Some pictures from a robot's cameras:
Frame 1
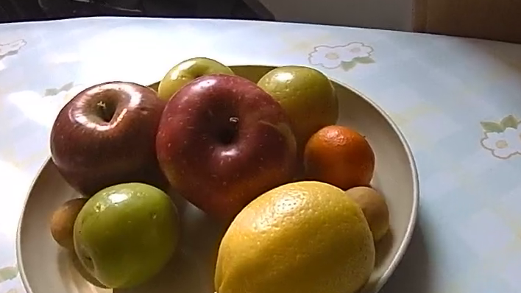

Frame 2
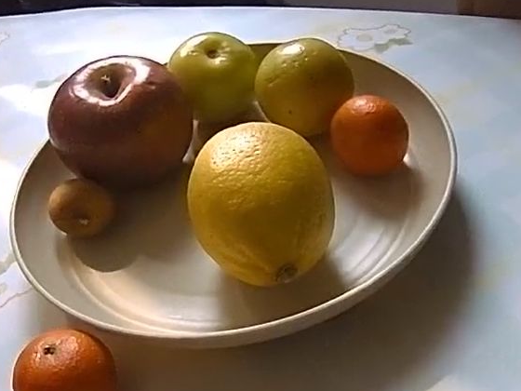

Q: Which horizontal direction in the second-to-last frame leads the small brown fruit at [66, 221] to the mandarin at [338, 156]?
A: Right
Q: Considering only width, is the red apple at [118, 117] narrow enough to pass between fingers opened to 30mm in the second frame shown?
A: Nope
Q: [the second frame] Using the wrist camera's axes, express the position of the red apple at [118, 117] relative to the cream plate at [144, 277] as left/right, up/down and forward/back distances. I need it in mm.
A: Left 12mm; up 69mm; back 2mm
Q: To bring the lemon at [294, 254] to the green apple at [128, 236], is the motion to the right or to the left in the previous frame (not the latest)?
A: Left
